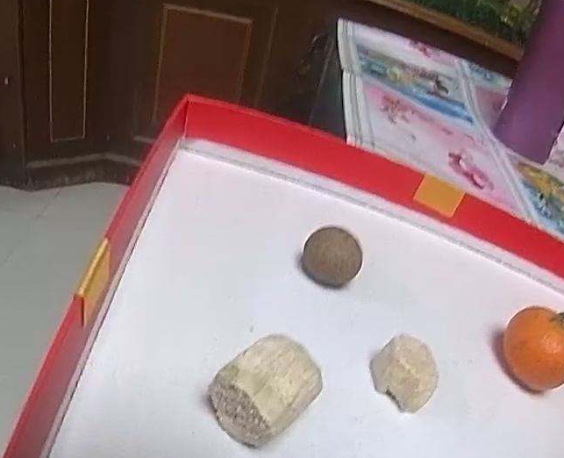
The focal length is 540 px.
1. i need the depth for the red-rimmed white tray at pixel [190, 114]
about 25.6 centimeters
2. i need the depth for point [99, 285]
about 15.1 centimeters
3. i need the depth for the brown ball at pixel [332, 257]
about 20.4 centimeters
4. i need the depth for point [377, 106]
about 42.9 centimeters
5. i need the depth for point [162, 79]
about 143.0 centimeters
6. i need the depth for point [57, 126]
about 143.8 centimeters
